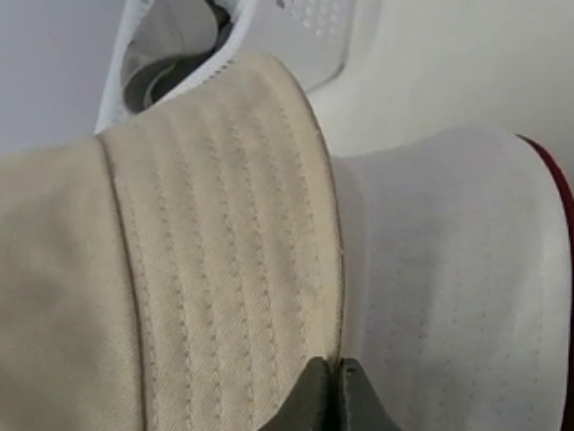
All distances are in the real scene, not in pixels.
Input: How far from the point at x=2, y=408 is the point at x=536, y=35?
Output: 346 millimeters
Input: Which of the point at x=536, y=35 and the point at x=2, y=408 is at the greater distance from the camera?
Output: the point at x=536, y=35
Input: distance from camera to the point at x=53, y=77?
Output: 870 millimeters
Input: Which is farther out, the point at x=427, y=39 or the point at x=287, y=382?
Output: the point at x=427, y=39
Input: what depth is the point at x=465, y=395 at
Output: 171 millimeters
Input: What is the depth value of the point at x=213, y=275?
Output: 166 millimeters
